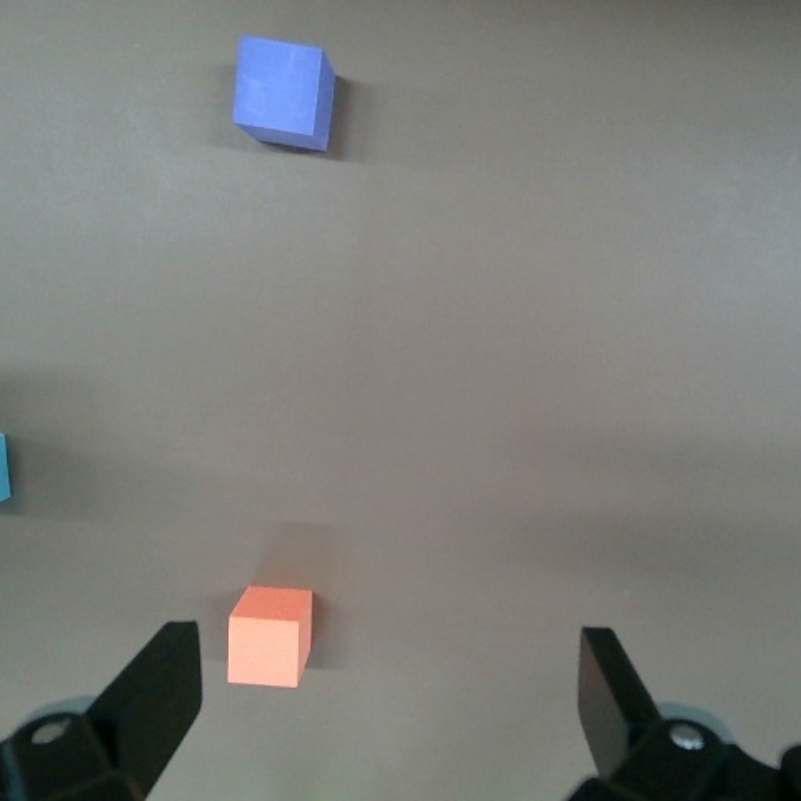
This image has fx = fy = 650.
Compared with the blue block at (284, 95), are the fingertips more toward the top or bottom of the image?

bottom

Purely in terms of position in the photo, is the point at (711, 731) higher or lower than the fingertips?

lower

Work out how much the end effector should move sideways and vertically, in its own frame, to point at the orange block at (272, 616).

0.128 metres left; 0.168 metres down

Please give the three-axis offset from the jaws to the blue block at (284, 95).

0.097 metres left; 0.246 metres up; 0.333 metres forward

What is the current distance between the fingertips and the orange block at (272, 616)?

0.430 metres

